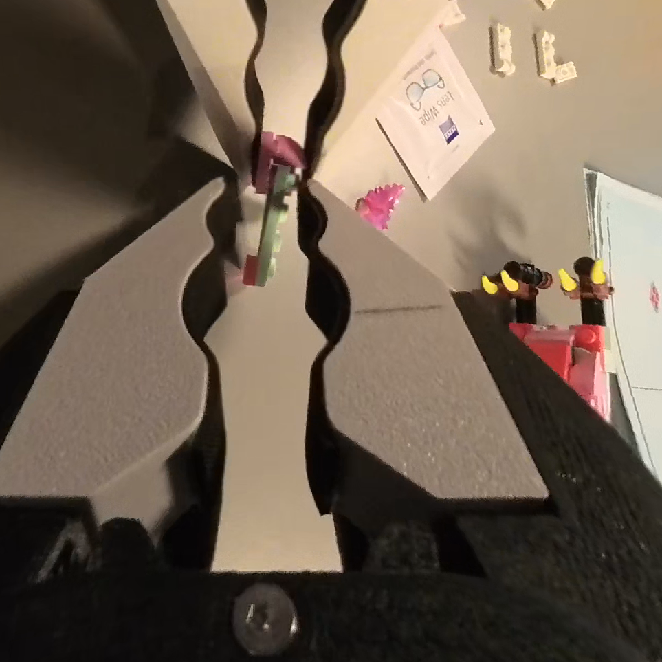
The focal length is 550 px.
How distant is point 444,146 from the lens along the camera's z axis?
21.3 cm

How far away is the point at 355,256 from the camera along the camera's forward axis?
104 millimetres

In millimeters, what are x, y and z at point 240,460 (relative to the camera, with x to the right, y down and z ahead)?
(-26, 33, 158)

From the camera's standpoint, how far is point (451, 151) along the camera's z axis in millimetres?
216

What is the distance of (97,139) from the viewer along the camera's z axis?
131mm

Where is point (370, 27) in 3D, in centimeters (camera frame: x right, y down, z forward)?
(0.9, -6.8, 11.4)

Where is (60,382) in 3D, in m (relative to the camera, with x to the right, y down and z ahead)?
(-0.039, 0.007, 0.077)

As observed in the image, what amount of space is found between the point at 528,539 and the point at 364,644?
0.075 feet

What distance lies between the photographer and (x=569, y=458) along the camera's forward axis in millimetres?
76

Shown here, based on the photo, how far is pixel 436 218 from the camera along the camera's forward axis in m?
0.212

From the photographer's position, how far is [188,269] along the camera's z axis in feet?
0.317

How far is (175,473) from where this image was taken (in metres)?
0.072

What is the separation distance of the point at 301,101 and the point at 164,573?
0.499ft

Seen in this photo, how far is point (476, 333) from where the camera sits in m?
0.091
